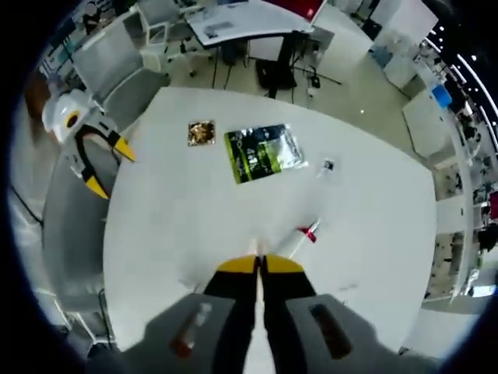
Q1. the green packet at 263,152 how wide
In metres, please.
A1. 0.153 metres

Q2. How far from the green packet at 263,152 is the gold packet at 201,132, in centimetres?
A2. 14.5 centimetres

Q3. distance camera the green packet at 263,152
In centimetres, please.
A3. 34.2 centimetres

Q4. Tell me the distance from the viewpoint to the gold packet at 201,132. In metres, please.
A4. 0.338 metres

